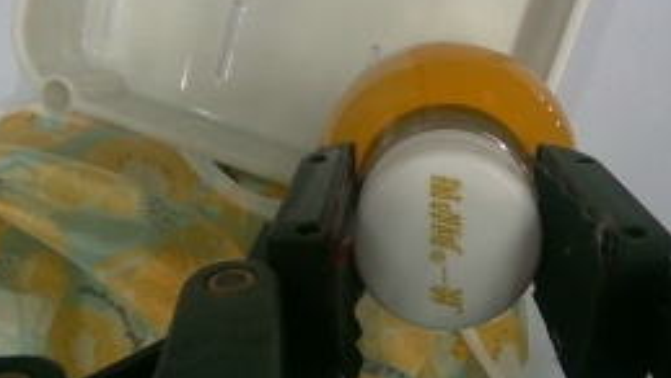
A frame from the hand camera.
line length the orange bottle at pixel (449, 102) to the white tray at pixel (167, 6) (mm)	178
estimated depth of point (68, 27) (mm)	248
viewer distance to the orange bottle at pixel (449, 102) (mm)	115
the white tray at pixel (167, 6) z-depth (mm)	252
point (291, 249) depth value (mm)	78
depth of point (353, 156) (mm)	114
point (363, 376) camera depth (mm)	190
